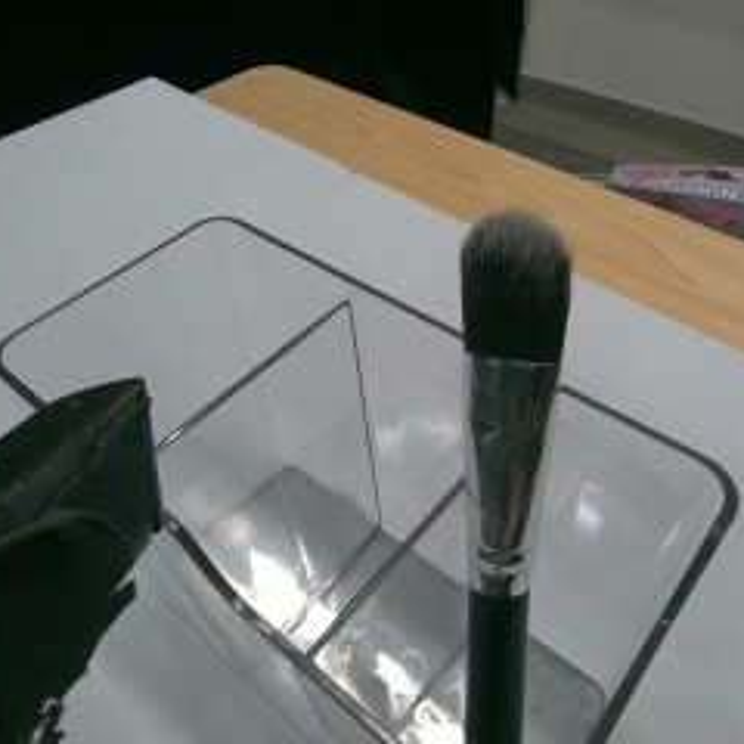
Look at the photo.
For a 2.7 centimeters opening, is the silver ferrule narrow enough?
yes
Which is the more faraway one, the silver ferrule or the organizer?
organizer
